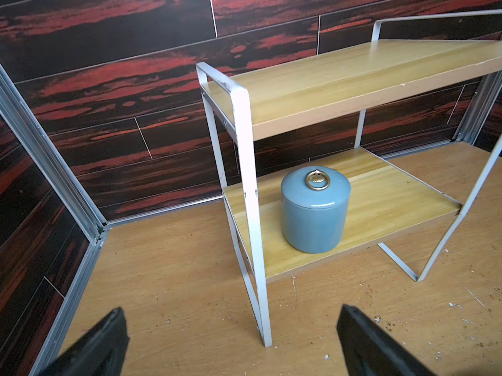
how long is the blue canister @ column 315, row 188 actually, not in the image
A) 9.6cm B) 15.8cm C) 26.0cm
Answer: A) 9.6cm
